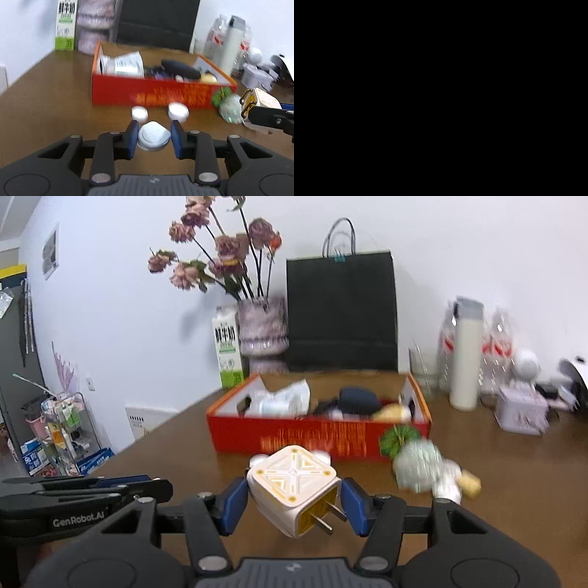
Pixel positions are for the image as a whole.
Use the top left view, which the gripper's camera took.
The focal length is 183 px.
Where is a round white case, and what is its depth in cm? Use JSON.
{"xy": [153, 136], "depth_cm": 13.4}
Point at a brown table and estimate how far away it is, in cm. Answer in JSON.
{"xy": [47, 102], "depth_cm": 31.7}
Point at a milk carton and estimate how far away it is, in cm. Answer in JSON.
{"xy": [66, 23], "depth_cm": 55.8}
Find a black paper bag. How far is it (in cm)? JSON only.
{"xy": [160, 11], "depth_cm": 57.1}
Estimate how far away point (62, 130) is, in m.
0.261
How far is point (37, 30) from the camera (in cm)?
64.2
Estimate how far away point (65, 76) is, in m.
0.425
